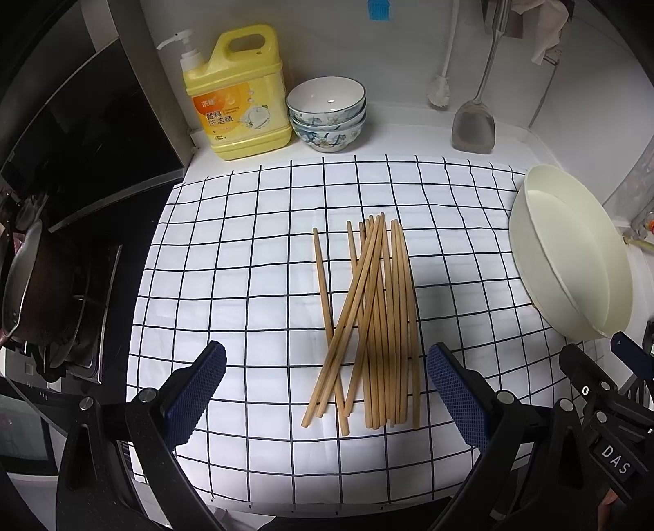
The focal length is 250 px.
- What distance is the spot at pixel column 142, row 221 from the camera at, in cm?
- 34.8 centimeters.
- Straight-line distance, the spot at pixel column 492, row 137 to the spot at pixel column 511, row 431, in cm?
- 48.7 centimeters.
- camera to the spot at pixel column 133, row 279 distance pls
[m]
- 0.302 meters.
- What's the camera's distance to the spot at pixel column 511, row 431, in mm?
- 46 millimeters.
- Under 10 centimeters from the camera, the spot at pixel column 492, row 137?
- Nope.
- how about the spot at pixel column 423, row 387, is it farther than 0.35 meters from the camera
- Nope.
